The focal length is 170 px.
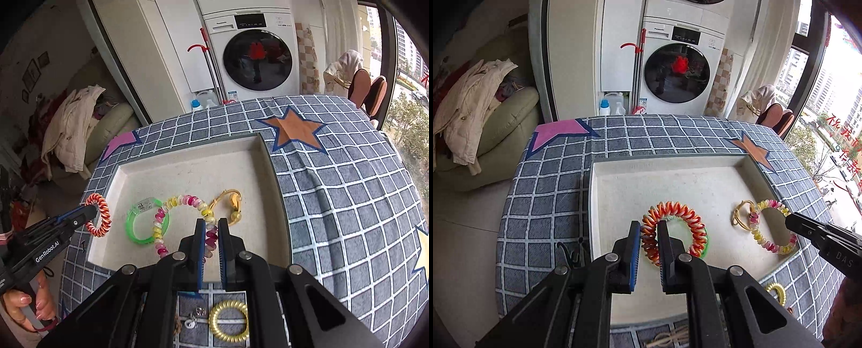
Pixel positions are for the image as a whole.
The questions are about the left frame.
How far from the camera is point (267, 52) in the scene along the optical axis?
2.635ft

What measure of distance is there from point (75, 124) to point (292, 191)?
118.5cm

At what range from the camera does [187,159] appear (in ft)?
0.981

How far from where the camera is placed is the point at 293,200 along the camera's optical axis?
0.663 ft

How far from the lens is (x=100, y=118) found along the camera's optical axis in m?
0.878

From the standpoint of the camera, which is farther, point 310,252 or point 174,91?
point 174,91

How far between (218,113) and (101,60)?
49.02 inches

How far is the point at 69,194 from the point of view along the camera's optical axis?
41.74 inches

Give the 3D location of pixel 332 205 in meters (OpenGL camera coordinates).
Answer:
(0.165, -0.031, -0.175)

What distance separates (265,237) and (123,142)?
0.454 metres

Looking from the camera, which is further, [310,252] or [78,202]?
[78,202]

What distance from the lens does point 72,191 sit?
1.056 m

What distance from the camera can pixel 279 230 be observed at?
0.578 ft

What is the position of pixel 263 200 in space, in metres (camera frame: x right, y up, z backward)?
(0.073, -0.025, -0.214)

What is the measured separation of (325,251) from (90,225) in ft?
0.936

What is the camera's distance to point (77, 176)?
932mm
